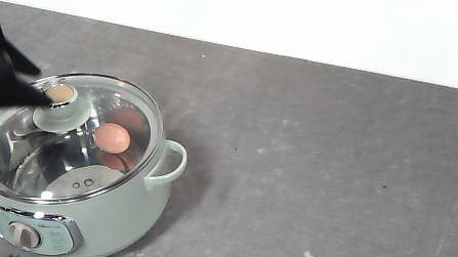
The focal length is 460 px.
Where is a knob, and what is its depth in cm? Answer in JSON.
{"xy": [26, 237], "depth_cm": 53.7}
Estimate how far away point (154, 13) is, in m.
0.960
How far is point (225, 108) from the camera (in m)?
0.795
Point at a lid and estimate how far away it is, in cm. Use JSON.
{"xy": [69, 150], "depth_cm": 68.2}
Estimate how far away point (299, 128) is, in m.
0.751
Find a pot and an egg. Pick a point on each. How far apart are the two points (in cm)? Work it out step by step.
Pot: pixel (76, 172), depth: about 69.4 cm
Egg: pixel (113, 136), depth: about 65.7 cm
Gap across the image: about 7.9 cm
Depth gap = 69.4 - 65.7 = 3.7 cm
Straight-line distance = sqrt(gap across the image^2 + depth gap^2) = sqrt(7.9^2 + 3.7^2) = 8.7 cm
